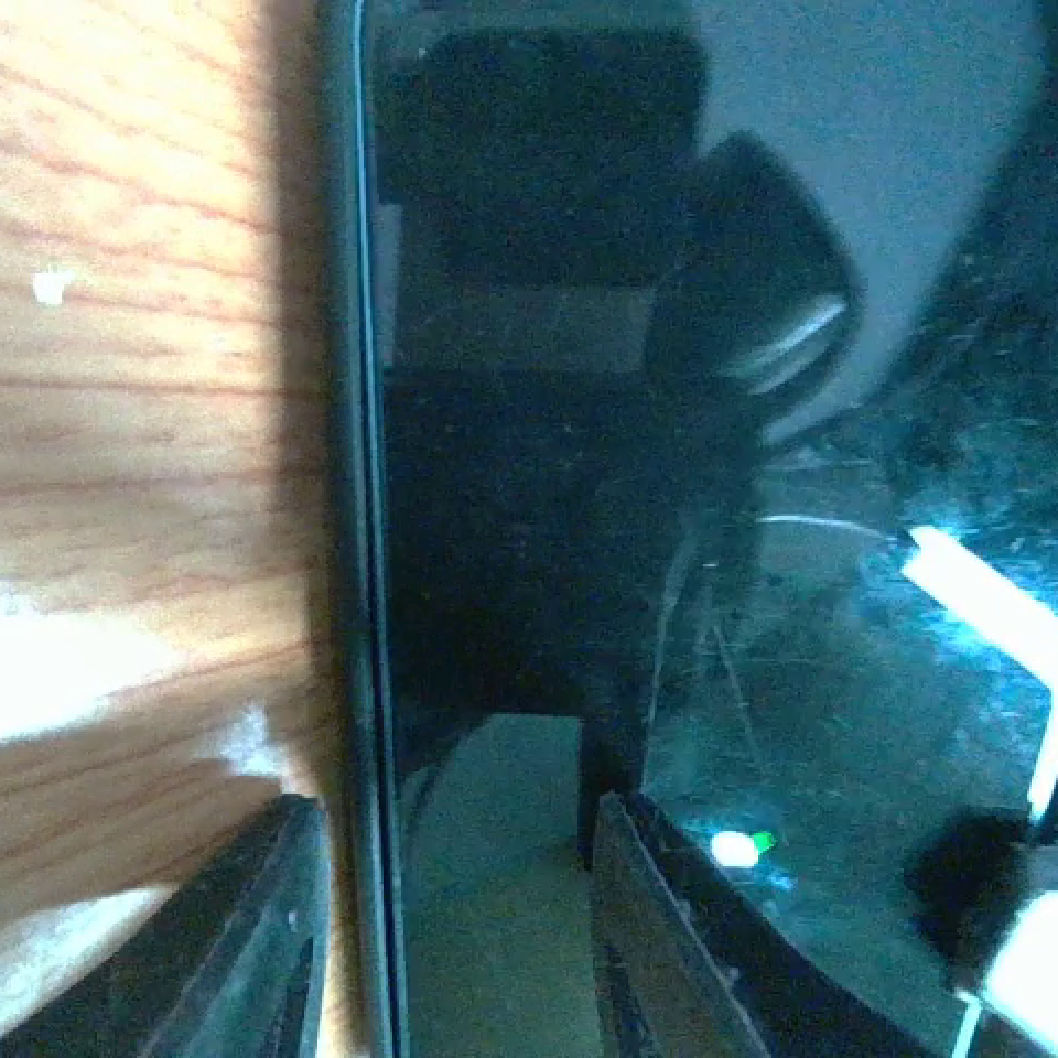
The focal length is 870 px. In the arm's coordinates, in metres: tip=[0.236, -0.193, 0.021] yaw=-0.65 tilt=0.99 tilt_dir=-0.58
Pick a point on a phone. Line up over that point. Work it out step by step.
Phone: at (691, 274)
Going straight down, the gripper lands at: (401, 820)
Offset right in the picture ≈ 0.024 m
Offset up in the picture ≈ 0.059 m
Picture right, in the arm's axes = (cos(yaw), sin(yaw)) = (cos(-0.65), sin(-0.65)) = (0.796, -0.605)
Picture up, in the arm's axes = (-sin(yaw), cos(yaw)) = (0.605, 0.796)
Move = offset right × picture right + offset up × picture up = 0.024 × (0.796, -0.605) + 0.059 × (0.605, 0.796) = (0.055, 0.032) m
New position = tip + move = (0.236, -0.193) + (0.055, 0.032) = (0.291, -0.161) m
Distance to move = √(0.055² + 0.032²) = 0.064 m
Lined up before moving (within 0.02 m)? 0.064 ≥ 0.02, so no
